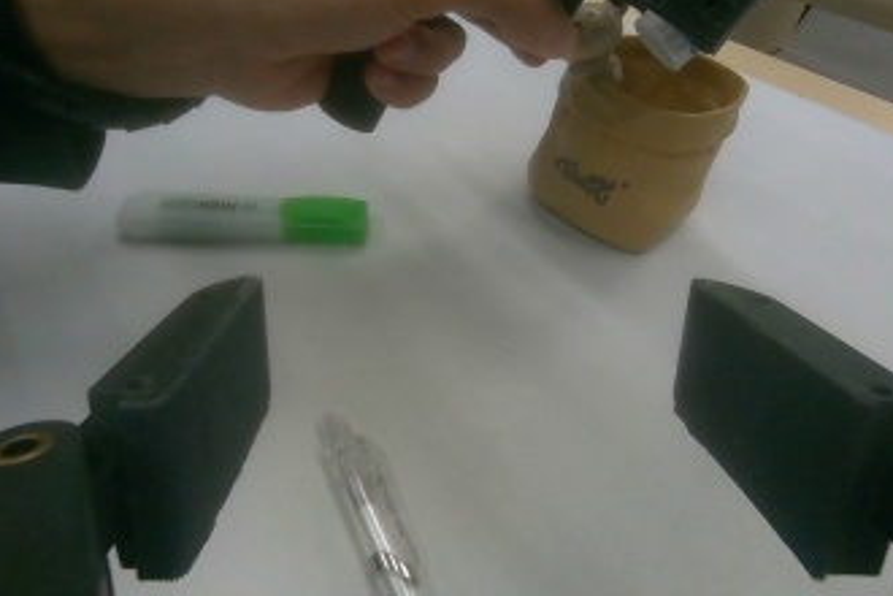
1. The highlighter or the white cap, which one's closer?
the white cap
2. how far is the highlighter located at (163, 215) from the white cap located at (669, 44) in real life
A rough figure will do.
23 centimeters
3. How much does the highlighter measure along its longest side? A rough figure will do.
12 centimeters
